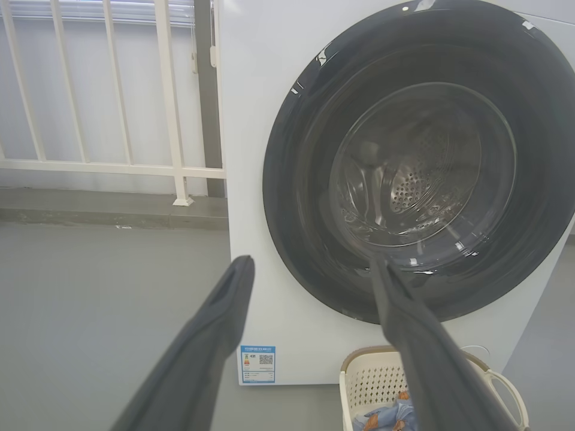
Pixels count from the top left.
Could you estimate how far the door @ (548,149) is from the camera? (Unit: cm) 39 centimetres
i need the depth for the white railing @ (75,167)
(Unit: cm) 139 centimetres
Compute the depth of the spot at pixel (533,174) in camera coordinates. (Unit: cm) 41 centimetres
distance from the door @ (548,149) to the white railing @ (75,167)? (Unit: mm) 1655 millimetres
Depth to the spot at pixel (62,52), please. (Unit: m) 1.20 metres
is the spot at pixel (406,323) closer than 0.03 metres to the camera no
